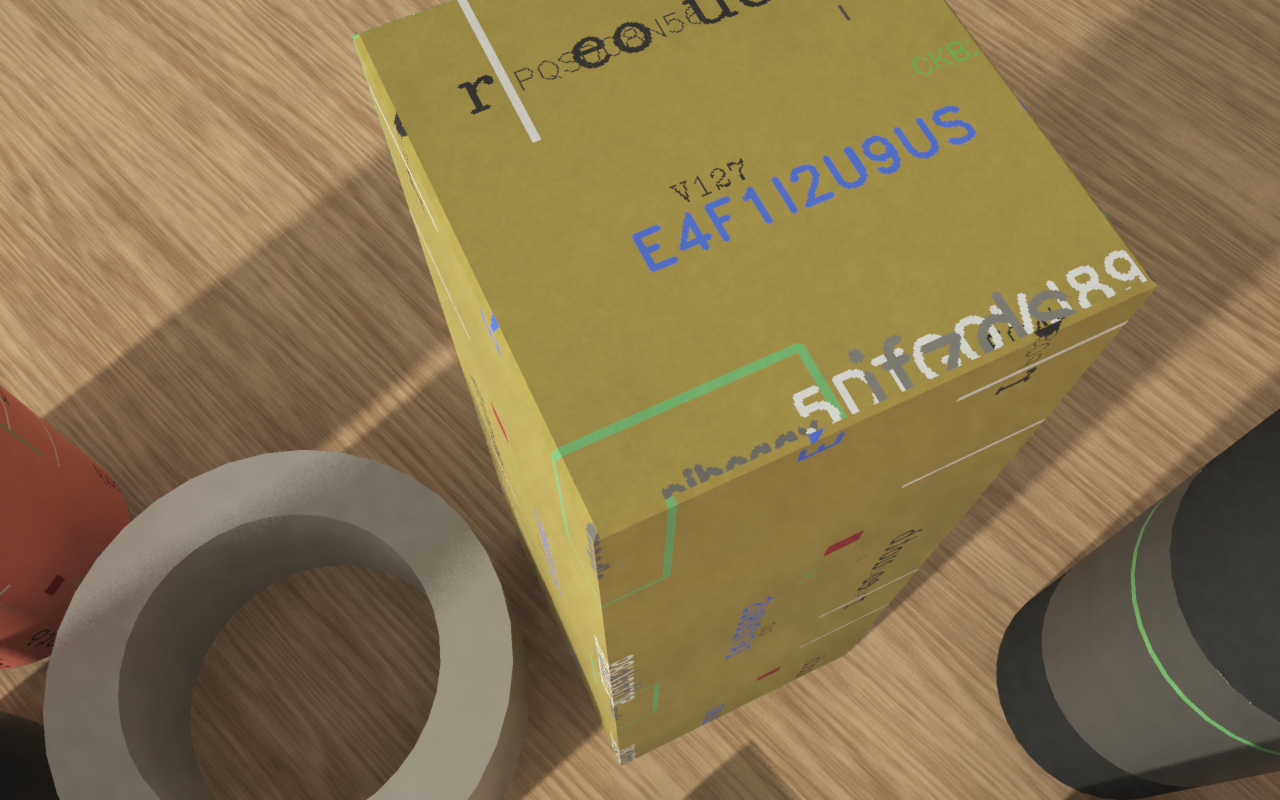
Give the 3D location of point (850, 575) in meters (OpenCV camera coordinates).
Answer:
(0.038, 0.032, 0.208)

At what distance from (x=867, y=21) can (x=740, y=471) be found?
0.203 ft

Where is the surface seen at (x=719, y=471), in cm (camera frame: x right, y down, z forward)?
(0.8, 0.7, 12.0)

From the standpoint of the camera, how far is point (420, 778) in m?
0.265

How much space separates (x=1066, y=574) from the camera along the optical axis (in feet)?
0.955

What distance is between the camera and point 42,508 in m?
0.282

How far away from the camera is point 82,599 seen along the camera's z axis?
11.08 inches

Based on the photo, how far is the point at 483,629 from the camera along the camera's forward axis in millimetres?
279

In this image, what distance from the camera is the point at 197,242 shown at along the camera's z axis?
0.377m

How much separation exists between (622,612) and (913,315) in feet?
0.180

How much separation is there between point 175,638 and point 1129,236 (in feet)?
1.030

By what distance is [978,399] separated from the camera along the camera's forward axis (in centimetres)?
13.8

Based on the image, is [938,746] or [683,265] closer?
[683,265]

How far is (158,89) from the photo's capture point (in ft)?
1.317

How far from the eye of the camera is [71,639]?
27.8 cm

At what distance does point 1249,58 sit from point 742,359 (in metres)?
0.367

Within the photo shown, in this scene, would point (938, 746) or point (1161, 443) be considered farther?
point (1161, 443)

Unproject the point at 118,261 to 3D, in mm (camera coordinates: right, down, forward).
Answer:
(-169, -45, 374)

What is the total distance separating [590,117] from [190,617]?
223 millimetres

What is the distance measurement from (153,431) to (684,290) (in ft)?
0.887

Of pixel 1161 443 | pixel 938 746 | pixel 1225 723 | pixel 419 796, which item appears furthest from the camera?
pixel 1161 443

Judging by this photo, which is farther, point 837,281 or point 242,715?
point 242,715

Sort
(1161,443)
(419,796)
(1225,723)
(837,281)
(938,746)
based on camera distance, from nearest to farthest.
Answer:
(837,281)
(1225,723)
(419,796)
(938,746)
(1161,443)
